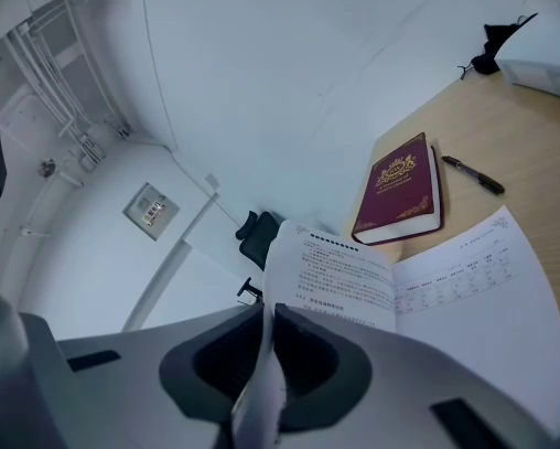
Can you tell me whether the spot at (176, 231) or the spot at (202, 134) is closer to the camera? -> spot at (202, 134)
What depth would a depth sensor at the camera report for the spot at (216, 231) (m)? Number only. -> 1.76
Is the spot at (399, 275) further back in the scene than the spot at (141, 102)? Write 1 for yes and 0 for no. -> 0
